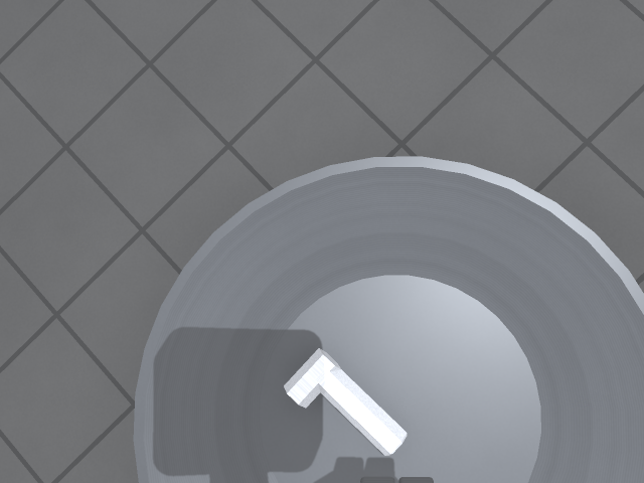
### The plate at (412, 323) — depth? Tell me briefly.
Approximately 19.5 cm.

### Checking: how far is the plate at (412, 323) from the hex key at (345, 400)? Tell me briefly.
roughly 3.1 cm

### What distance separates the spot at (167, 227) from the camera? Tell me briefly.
About 21.1 cm.

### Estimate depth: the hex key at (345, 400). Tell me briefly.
The depth is 18.7 cm.

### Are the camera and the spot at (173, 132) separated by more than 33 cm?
no

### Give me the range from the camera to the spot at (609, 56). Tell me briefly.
About 19.9 cm from the camera.

